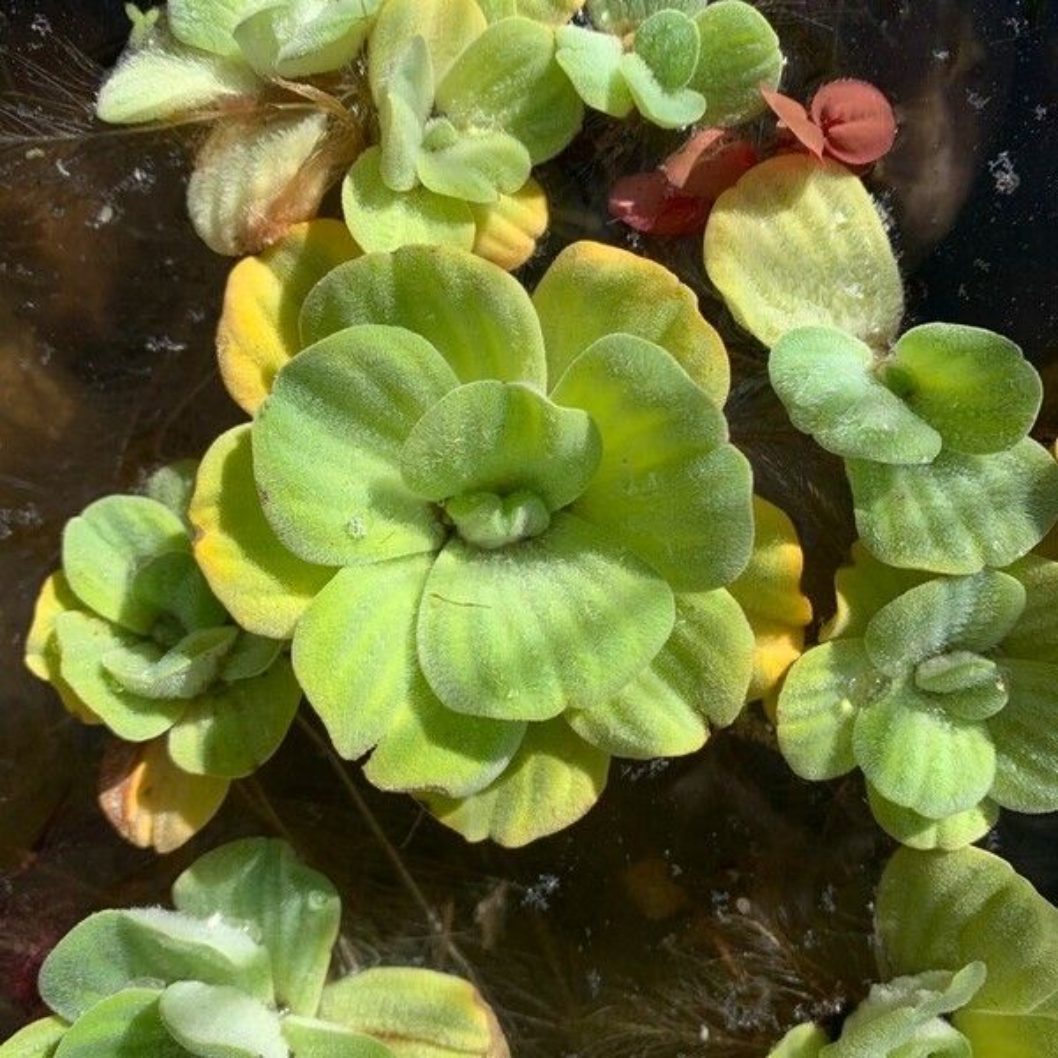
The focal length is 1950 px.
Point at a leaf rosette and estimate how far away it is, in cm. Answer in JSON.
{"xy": [492, 529], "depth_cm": 27.7}
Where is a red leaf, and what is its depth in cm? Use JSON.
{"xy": [854, 120], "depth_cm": 30.0}
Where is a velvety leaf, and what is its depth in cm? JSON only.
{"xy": [662, 464], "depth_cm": 27.2}
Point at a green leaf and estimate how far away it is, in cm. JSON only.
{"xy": [540, 623], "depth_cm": 27.7}
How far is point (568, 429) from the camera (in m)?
0.266
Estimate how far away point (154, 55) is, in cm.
30.9
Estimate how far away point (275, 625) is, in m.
0.284
